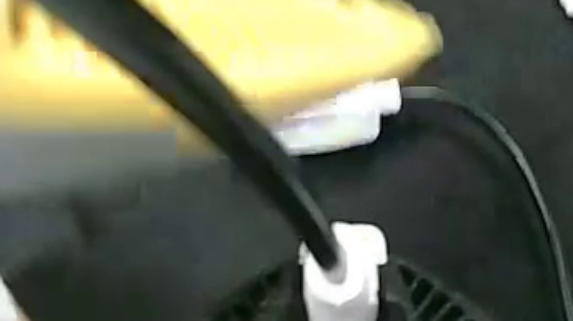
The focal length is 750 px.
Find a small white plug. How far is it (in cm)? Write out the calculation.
Position in the image: (343, 293)
Edge pixels: (303, 300), (378, 300)
Span in the image = 378 - 303 = 75 px
True span: about 1.2 cm
Distance = focal length * true span / span in the image = 750 * 1.2 / 75 = 12.0 cm
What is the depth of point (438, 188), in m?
0.25
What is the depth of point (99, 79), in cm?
7.5
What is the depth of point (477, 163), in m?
0.25
